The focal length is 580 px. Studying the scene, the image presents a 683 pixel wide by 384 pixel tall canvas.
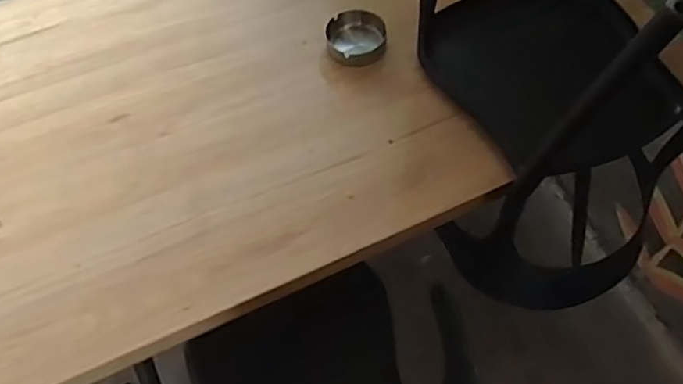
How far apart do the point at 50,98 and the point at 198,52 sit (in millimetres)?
228

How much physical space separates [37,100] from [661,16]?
0.84 metres

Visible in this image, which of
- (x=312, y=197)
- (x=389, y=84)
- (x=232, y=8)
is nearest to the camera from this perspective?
(x=312, y=197)

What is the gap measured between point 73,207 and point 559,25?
84.6 centimetres

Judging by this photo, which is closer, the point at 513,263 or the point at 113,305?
the point at 113,305

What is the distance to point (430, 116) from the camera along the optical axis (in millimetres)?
847

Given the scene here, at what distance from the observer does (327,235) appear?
0.78 meters

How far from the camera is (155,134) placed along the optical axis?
86.7 centimetres

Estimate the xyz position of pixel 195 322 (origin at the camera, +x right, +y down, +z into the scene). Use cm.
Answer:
(-17.8, 15.8, 74.2)

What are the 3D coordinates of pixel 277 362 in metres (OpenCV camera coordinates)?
(-0.097, 0.259, 0.925)

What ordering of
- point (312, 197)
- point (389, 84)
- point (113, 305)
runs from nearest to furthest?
1. point (113, 305)
2. point (312, 197)
3. point (389, 84)

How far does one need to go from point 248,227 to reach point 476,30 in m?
0.65

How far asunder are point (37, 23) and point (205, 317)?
2.017ft

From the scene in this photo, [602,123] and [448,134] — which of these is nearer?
[448,134]

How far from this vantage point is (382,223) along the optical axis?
78.8 centimetres

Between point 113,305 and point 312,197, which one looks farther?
point 312,197

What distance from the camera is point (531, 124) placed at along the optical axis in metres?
1.12

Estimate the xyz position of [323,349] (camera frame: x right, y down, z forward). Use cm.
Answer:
(-2.7, 24.6, 94.4)

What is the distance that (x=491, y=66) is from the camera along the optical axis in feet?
3.77

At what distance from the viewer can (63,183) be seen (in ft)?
2.72

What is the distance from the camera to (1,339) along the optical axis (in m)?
0.73

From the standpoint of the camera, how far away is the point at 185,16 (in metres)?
0.98

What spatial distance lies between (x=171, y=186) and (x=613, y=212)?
1.13m
